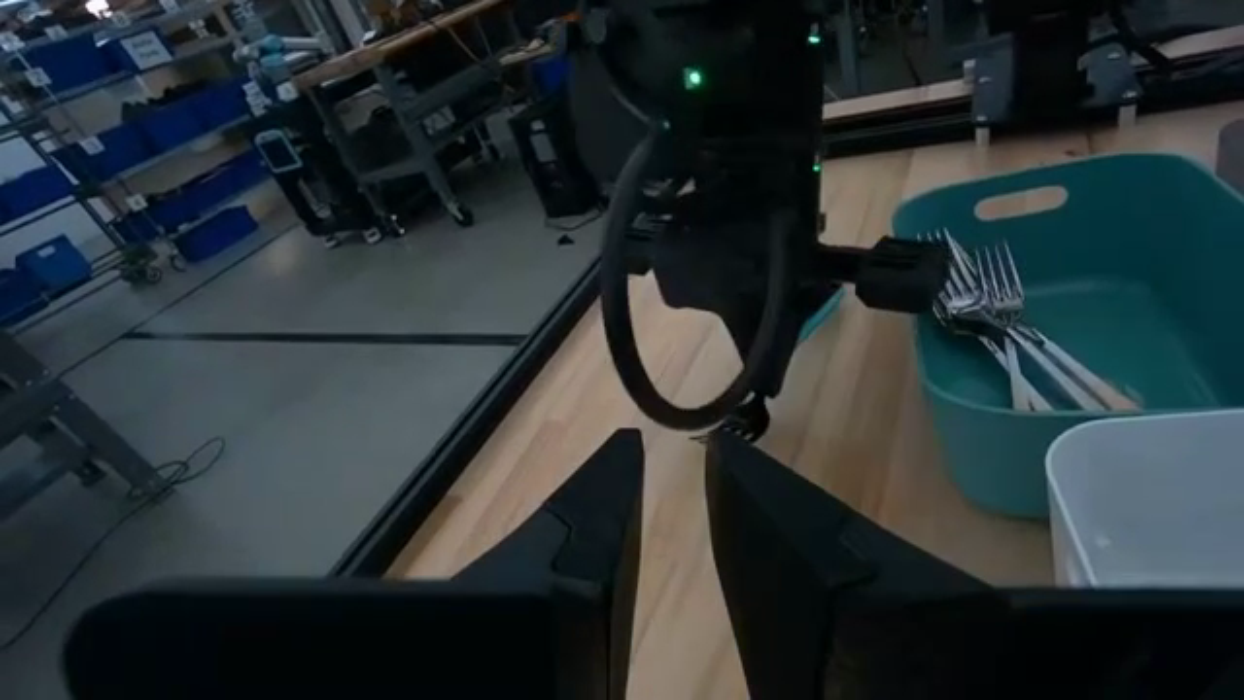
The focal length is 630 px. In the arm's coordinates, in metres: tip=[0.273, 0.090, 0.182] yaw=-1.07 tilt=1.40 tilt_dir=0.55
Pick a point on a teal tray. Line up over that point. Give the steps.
Teal tray: pixel (1130, 255)
Where the gripper would land: below the image
Offset right in the image ≈ 0.260 m
Offset up in the image ≈ 0.268 m
Image right, in the arm's axes = (cos(yaw), sin(yaw)) = (cos(-1.07), sin(-1.07)) = (0.480, -0.877)
Image up, in the arm's axes = (-sin(yaw), cos(yaw)) = (0.877, 0.480)
Move = offset right × image right + offset up × image up = 0.260 × (0.480, -0.877) + 0.268 × (0.877, 0.480) = (0.360, -0.099) m
Goal = tip + move = (0.273, 0.090) + (0.360, -0.099) = (0.633, -0.009) m
Distance to move = √(0.360² + (-0.099)²) = 0.373 m
Lined up before the move (within 0.02 m)? 0.373 ≥ 0.02, so no
